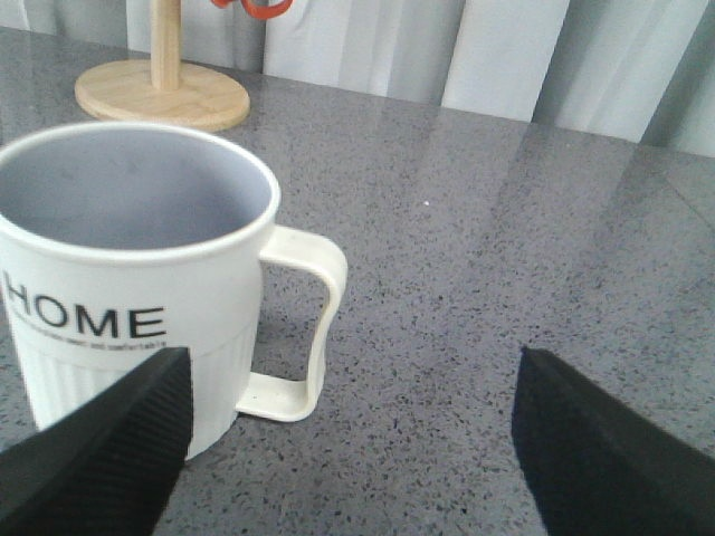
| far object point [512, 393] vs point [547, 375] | point [512, 393] |
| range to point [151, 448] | 9.3cm |
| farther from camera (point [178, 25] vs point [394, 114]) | point [394, 114] |
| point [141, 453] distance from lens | 9.0cm |
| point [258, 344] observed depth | 25.2cm |
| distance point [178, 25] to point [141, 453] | 40.3cm |
